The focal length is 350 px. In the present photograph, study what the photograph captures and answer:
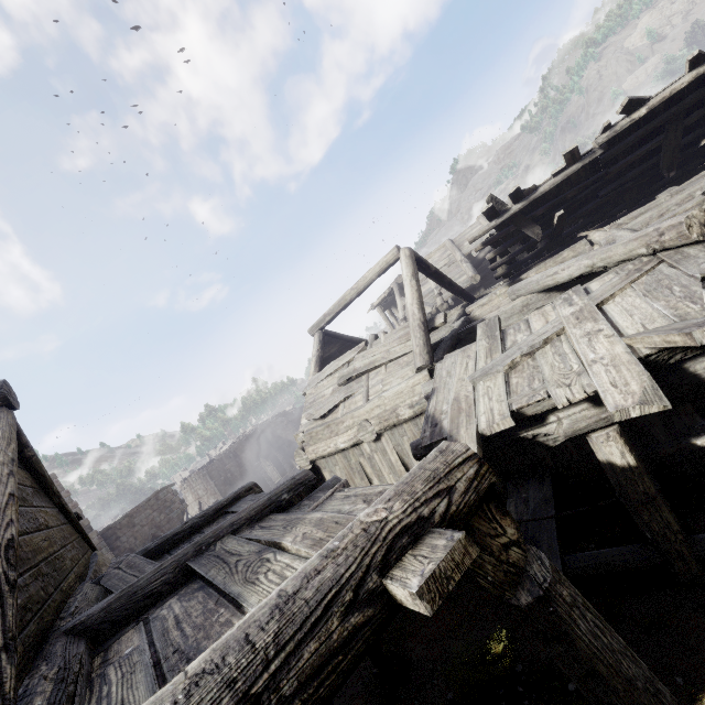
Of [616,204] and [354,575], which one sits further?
[616,204]

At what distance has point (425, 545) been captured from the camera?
1694 millimetres

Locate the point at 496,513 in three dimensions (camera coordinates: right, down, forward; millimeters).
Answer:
(975, 1094, 2391)

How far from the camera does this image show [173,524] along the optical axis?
2561 cm

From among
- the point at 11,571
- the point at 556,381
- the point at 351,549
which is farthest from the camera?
the point at 556,381

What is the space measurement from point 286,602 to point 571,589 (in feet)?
6.14

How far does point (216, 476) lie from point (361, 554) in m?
40.2

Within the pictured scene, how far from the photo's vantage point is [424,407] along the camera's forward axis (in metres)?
7.96

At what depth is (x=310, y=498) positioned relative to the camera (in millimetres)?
3561

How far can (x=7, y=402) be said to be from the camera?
4539mm

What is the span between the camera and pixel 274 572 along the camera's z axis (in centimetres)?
214

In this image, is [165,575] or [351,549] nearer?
[351,549]

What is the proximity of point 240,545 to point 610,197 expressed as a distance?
13927mm

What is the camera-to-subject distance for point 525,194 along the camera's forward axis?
10469mm

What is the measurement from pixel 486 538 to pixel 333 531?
992 mm

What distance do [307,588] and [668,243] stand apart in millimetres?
6546

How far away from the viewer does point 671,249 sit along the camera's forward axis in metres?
5.27

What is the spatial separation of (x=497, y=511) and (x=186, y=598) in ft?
7.53

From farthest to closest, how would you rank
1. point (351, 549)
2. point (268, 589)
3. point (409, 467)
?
point (409, 467), point (268, 589), point (351, 549)

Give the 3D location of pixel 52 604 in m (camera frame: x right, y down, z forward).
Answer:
(-2.58, 2.16, 3.03)

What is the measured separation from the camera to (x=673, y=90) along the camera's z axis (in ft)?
27.6

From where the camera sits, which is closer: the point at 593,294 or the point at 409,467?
the point at 593,294

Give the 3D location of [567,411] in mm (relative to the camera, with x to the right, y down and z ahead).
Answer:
(2873, 786, 4703)
